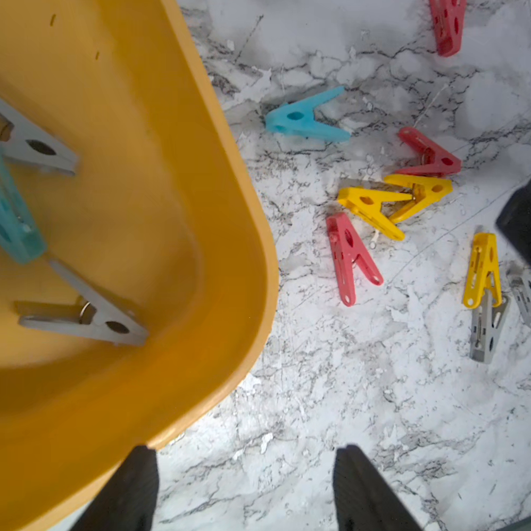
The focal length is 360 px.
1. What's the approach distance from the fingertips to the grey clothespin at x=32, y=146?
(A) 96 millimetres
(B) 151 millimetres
A
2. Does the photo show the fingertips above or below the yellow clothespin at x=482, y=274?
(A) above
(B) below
B
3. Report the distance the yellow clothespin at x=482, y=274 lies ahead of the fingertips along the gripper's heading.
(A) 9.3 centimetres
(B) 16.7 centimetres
B
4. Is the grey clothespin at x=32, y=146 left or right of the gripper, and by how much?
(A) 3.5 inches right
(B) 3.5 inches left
B
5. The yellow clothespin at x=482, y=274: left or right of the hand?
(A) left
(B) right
B
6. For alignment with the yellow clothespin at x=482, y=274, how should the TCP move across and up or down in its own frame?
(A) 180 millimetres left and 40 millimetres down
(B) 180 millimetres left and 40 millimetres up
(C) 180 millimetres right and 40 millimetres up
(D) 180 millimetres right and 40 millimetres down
D
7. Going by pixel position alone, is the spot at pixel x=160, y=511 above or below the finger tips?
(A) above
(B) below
B
